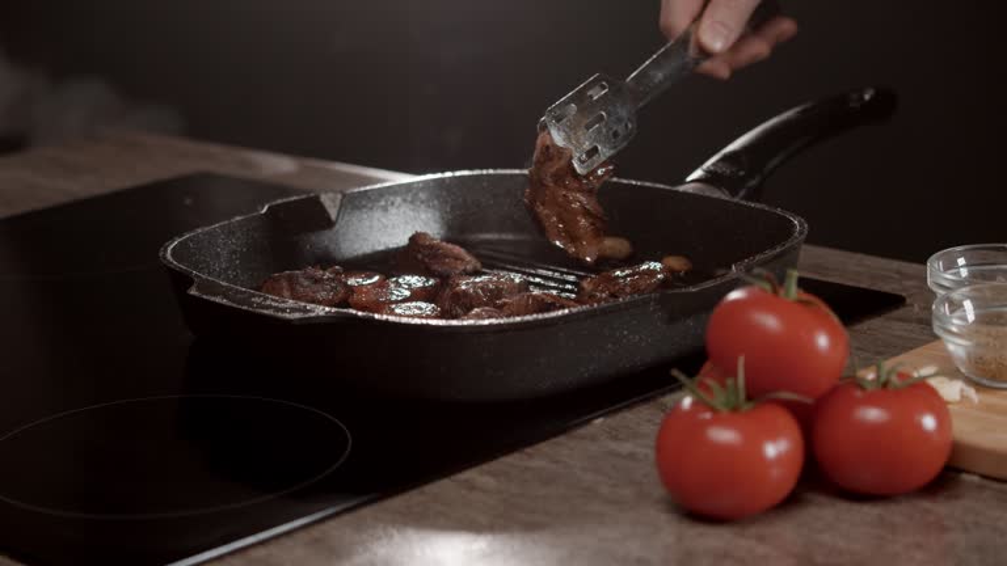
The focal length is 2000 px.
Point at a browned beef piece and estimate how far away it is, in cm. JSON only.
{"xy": [567, 201], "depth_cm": 116.2}
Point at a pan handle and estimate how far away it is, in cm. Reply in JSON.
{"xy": [786, 142], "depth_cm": 121.6}
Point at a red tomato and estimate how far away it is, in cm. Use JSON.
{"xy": [728, 457], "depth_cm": 84.6}
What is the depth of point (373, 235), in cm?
122.5
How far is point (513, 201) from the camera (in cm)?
124.7
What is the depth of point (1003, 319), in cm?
97.3
